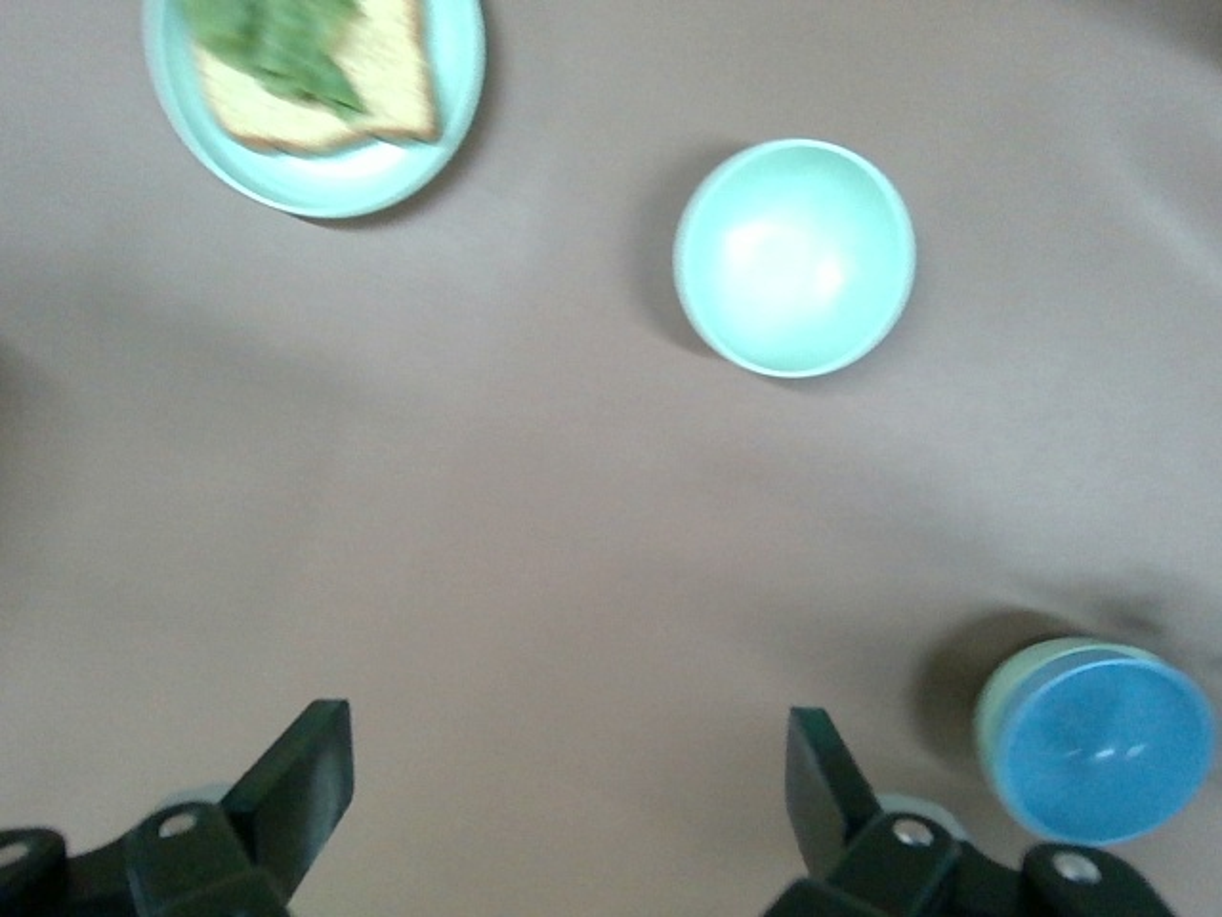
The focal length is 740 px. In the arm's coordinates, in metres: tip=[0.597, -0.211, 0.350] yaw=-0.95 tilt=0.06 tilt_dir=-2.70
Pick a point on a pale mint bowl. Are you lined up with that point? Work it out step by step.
Pale mint bowl: at (797, 258)
Spot straight below the gripper: (608, 479)
Gap right in the picture ≈ 0.124 m
Gap up in the picture ≈ 0.145 m
Picture right, in the arm's axes = (cos(yaw), sin(yaw)) = (cos(-0.95), sin(-0.95)) = (0.582, -0.813)
Picture up, in the arm's axes = (-sin(yaw), cos(yaw)) = (0.813, 0.582)
Move = gap right · picture right + gap up · picture up = 0.124 · (0.582, -0.813) + 0.145 · (0.813, 0.582) = (0.190, -0.016) m
New position = tip + move = (0.597, -0.211) + (0.190, -0.016) = (0.787, -0.227) m
Length of the move = √(0.190² + (-0.016)²) = 0.191 m
Lined up (within 0.02 m)? 0.191 ≥ 0.02, so no
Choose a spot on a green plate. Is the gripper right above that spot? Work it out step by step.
Green plate: at (289, 191)
Spot straight below the gripper: (608, 479)
Gap right in the picture ≈ -0.201 m
Gap up in the picture ≈ 0.194 m
Picture right, in the arm's axes = (cos(yaw), sin(yaw)) = (cos(-0.95), sin(-0.95)) = (0.582, -0.813)
Picture up, in the arm's axes = (-sin(yaw), cos(yaw)) = (0.813, 0.582)
Move = gap right · picture right + gap up · picture up = -0.201 · (0.582, -0.813) + 0.194 · (0.813, 0.582) = (0.041, 0.276) m
New position = tip + move = (0.597, -0.211) + (0.041, 0.276) = (0.638, 0.065) m
Length of the move = √(0.041² + 0.276²) = 0.279 m
Lined up (within 0.02 m)? 0.279 ≥ 0.02, so no
